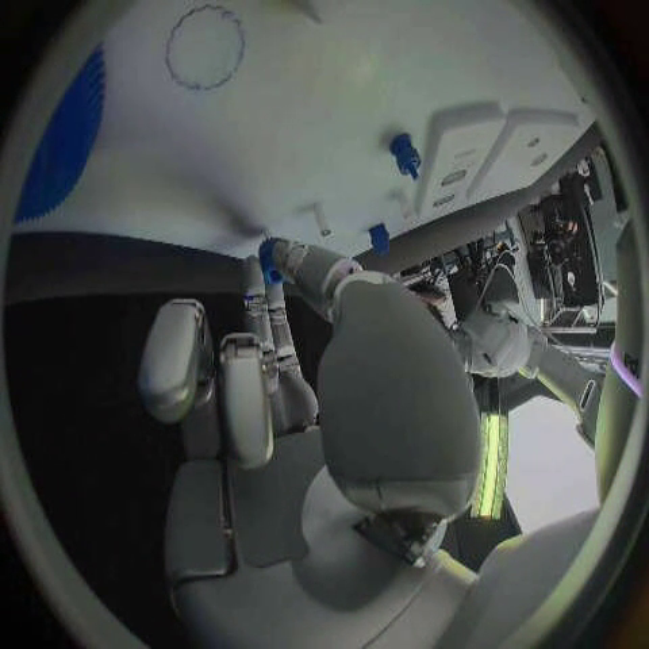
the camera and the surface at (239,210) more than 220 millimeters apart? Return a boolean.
false

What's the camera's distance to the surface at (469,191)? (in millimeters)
about 137 millimeters

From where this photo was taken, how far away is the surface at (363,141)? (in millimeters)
about 78 millimeters

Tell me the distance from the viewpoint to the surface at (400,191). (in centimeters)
about 13 centimeters

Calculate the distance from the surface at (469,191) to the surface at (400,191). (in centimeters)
about 10 centimeters

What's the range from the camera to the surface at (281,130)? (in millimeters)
about 61 millimeters

